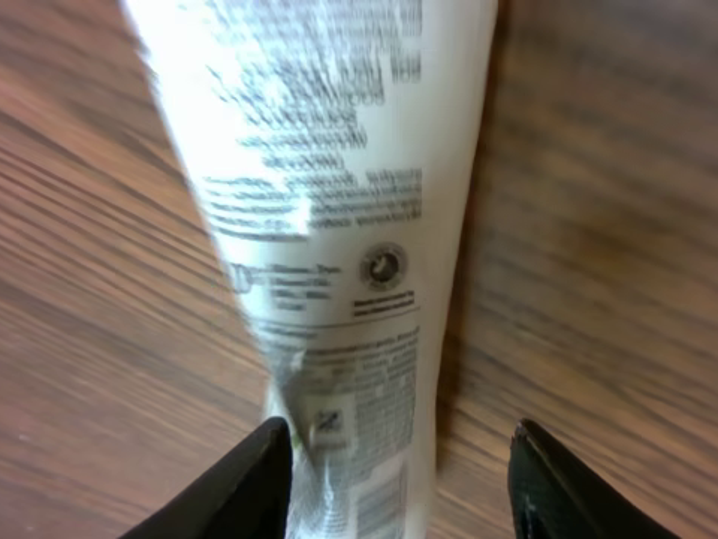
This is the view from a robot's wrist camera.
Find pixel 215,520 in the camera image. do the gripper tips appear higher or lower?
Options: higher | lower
higher
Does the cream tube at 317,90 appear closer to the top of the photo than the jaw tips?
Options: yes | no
yes
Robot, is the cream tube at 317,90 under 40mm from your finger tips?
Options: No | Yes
No
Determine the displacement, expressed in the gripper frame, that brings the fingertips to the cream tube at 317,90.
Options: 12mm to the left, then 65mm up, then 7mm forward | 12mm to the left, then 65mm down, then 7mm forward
12mm to the left, then 65mm up, then 7mm forward
